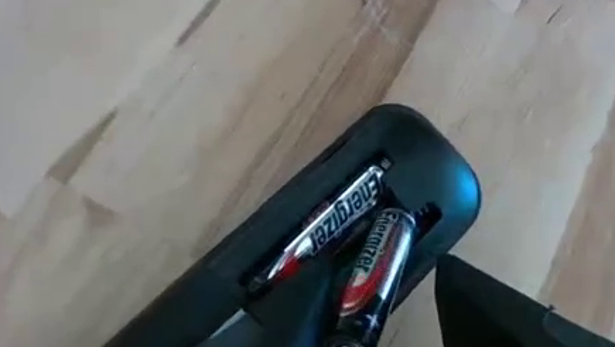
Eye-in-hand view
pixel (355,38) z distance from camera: 134 millimeters
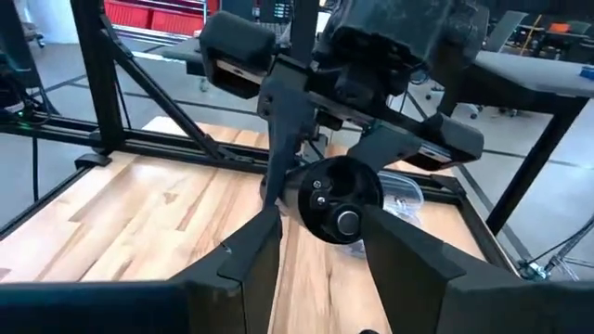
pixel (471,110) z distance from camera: 3521 millimeters
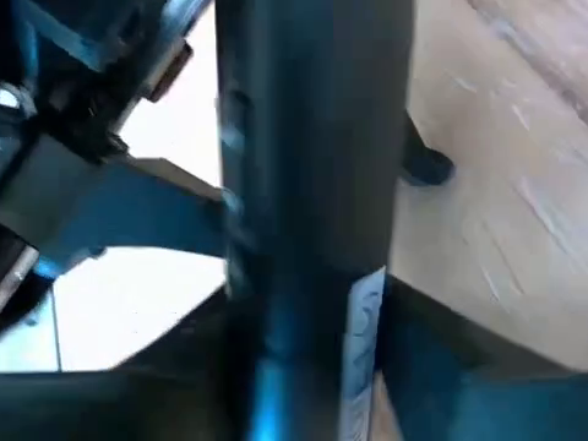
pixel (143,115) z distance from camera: 246 millimeters
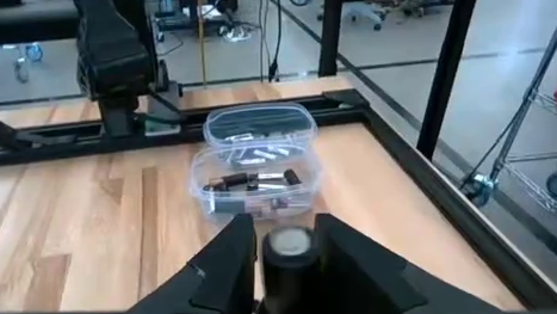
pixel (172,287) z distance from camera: 62 millimeters
